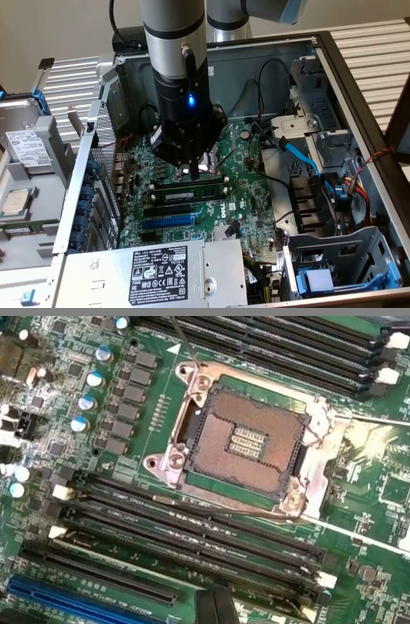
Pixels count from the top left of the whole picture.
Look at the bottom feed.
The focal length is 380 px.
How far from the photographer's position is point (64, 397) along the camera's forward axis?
0.692 feet

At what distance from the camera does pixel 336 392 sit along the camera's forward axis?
0.221 meters

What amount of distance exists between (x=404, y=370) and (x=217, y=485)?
5.11 inches

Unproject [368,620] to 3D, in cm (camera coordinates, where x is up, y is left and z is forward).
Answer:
(-8.7, -9.4, 22.6)

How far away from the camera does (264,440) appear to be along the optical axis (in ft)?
0.720

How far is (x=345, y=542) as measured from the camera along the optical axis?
224 millimetres

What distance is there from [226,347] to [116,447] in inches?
3.29

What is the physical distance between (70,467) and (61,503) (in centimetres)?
2.1

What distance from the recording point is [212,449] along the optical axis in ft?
0.708

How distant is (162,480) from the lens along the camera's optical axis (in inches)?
8.45

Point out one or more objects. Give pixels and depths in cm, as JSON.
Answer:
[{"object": "socket", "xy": [246, 441], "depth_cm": 21.9}]

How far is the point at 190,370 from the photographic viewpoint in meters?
0.218

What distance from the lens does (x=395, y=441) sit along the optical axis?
0.743 ft

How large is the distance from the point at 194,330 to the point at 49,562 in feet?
0.499

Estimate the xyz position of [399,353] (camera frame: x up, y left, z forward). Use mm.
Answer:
(68, -115, 226)
